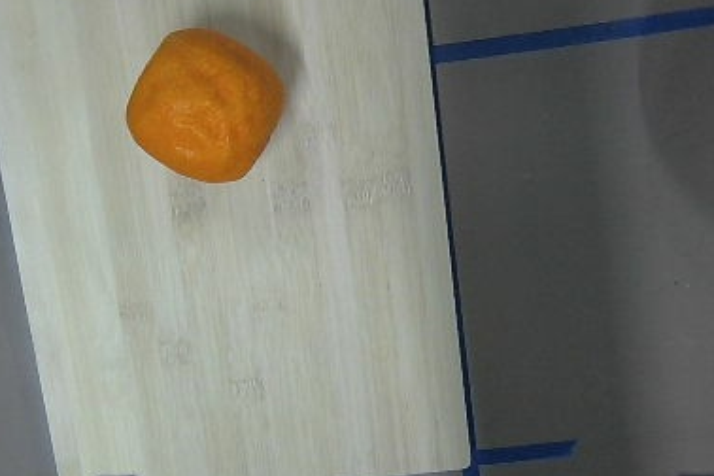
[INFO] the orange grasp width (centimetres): 6.7
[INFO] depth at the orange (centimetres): 40.3
